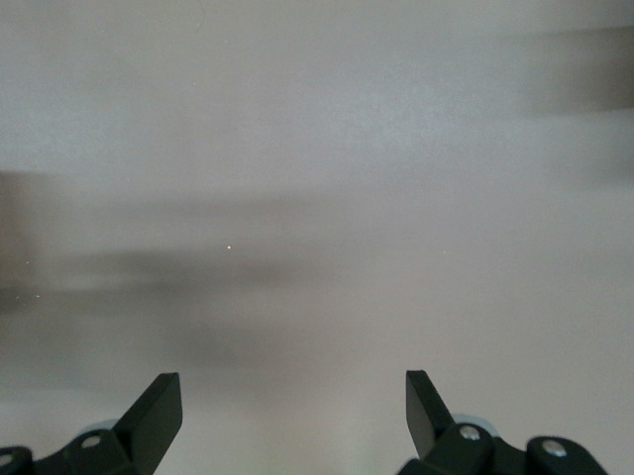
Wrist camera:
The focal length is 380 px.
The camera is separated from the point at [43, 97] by fifty-two centimetres.
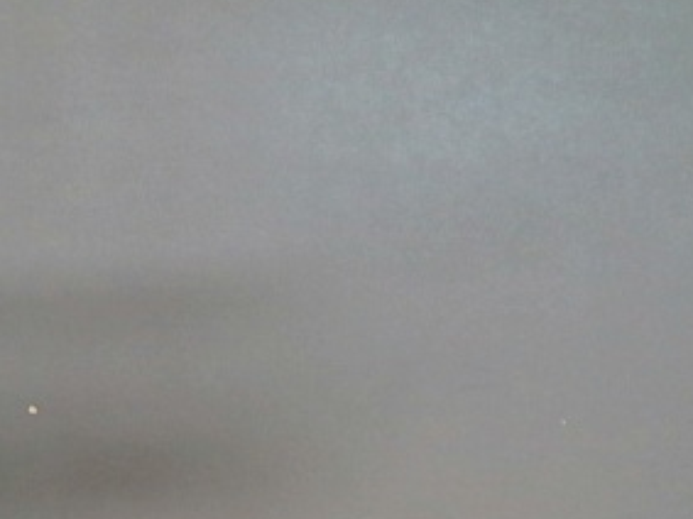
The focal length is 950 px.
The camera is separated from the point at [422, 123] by fifty-four centimetres.
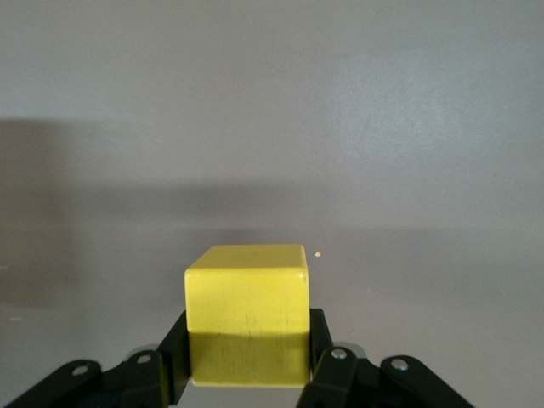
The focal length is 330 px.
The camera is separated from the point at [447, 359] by twenty-nine centimetres.
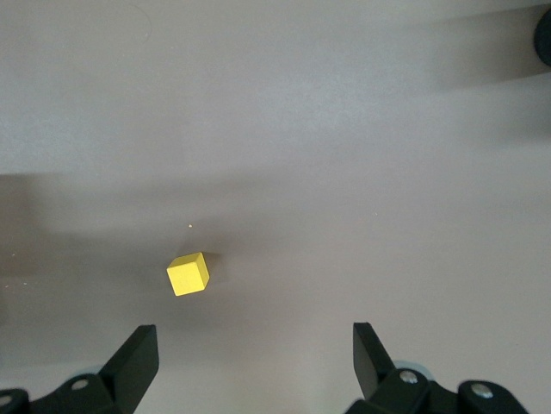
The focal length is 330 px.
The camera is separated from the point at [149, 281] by fifty-eight centimetres.
